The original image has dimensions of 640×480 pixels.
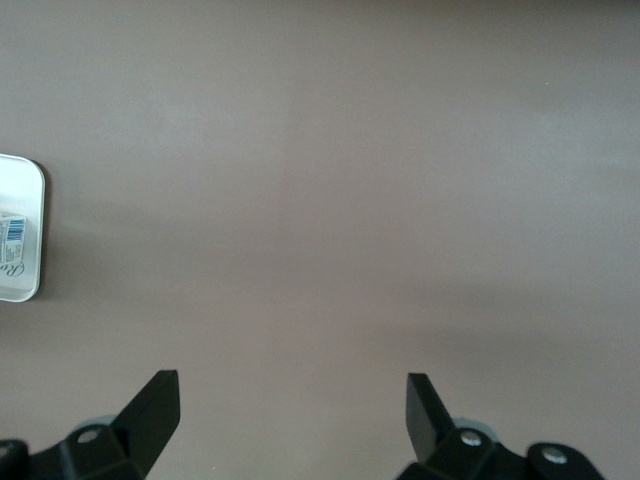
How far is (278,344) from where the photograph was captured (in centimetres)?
60.2

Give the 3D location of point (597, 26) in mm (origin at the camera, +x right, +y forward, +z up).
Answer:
(374, 522, 293)

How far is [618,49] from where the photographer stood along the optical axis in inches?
20.70

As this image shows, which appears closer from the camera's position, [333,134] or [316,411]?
[333,134]

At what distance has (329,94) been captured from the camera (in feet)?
1.790

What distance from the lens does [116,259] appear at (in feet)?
1.934

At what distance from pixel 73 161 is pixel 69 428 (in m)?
0.436

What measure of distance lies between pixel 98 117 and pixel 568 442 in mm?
877

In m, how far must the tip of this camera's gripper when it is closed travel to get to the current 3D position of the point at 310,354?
0.454

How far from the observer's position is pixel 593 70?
530 millimetres

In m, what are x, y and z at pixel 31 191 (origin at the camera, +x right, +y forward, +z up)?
(-0.433, 0.570, 0.075)

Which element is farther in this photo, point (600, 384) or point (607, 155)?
point (600, 384)

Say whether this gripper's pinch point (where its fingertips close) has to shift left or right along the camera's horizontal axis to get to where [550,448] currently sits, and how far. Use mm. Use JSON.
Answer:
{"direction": "right", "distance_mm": 69}

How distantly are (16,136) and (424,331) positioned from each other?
26.60 inches

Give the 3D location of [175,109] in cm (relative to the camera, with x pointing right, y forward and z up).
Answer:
(-21.2, 55.5, 19.0)

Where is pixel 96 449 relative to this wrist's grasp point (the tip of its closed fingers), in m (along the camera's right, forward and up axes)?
(-0.049, -0.063, 0.005)

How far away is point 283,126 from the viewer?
0.554 metres

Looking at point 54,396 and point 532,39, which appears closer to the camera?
point 532,39

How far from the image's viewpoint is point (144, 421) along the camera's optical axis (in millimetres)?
120

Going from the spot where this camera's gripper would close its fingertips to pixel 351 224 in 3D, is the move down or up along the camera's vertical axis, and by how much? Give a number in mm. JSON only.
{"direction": "up", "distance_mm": 85}

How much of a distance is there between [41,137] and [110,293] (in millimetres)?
252

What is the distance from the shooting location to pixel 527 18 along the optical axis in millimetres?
523

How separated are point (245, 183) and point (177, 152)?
0.109 meters

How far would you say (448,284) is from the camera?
22.83 inches

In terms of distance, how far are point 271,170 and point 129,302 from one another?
0.303 metres
